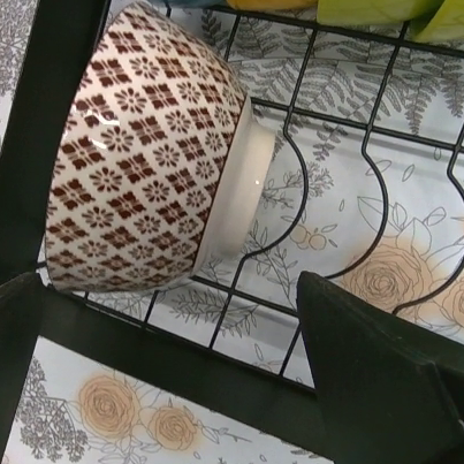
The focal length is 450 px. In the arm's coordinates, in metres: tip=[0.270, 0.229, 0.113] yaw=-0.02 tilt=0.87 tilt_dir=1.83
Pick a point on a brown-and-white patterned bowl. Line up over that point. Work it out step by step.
Brown-and-white patterned bowl: at (166, 152)
Where the gripper would land: (177, 280)
Error right in the picture: about 0.003 m
Error up in the picture: about 0.041 m
Picture right, in the arm's axes = (cos(yaw), sin(yaw)) = (cos(-0.02), sin(-0.02)) = (1.000, -0.020)
Picture up, in the arm's axes = (-sin(yaw), cos(yaw)) = (0.020, 1.000)
Move = error right * picture right + error up * picture up = 0.003 * (1.000, -0.020) + 0.041 * (0.020, 1.000) = (0.004, 0.041) m
Target = tip + move = (0.270, 0.229) + (0.004, 0.041) = (0.274, 0.270) m
Length of the move = sqrt(0.004^2 + 0.041^2) = 0.041 m
Lined up to begin with (within 0.02 m)? 0.041 >= 0.02, so no
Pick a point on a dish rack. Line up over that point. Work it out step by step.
Dish rack: at (256, 396)
Where the gripper would land: (177, 280)
Error right in the picture: about 0.022 m
Error up in the picture: about -0.056 m
Picture right, in the arm's axes = (cos(yaw), sin(yaw)) = (cos(-0.02), sin(-0.02)) = (1.000, -0.020)
Picture up, in the arm's axes = (-sin(yaw), cos(yaw)) = (0.020, 1.000)
Move = error right * picture right + error up * picture up = 0.022 * (1.000, -0.020) + (-0.056) * (0.020, 1.000) = (0.021, -0.056) m
Target = tip + move = (0.270, 0.229) + (0.021, -0.056) = (0.291, 0.173) m
Length of the move = sqrt(0.021^2 + (-0.056)^2) = 0.060 m
Lined up to begin with (within 0.02 m)? 0.060 >= 0.02, so no
